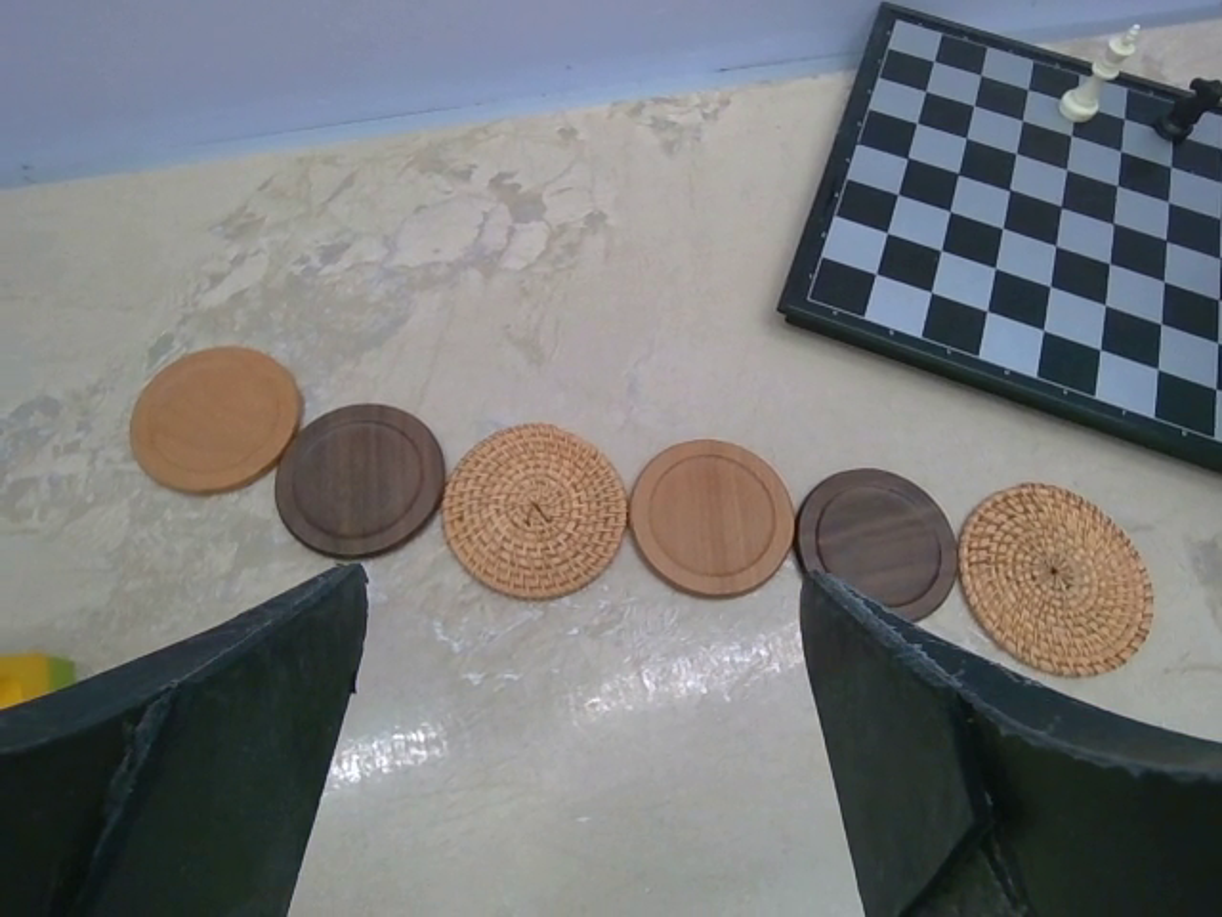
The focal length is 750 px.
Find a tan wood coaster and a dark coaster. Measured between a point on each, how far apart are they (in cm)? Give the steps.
Tan wood coaster: pixel (218, 415), depth: about 40.8 cm
Dark coaster: pixel (871, 530), depth: about 40.6 cm
Offset in the image plane: about 36.5 cm
Depth offset = 40.8 - 40.6 = 0.2 cm
Total distance = sqrt(offset in the image plane^2 + depth offset^2) = sqrt(36.5^2 + 0.2^2) = 36.5 cm
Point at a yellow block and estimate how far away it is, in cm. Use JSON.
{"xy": [31, 677], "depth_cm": 32.0}
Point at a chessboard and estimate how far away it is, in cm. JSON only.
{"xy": [1020, 253], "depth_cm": 47.5}
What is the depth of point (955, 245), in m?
0.47
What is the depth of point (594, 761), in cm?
35.5
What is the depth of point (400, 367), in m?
0.44
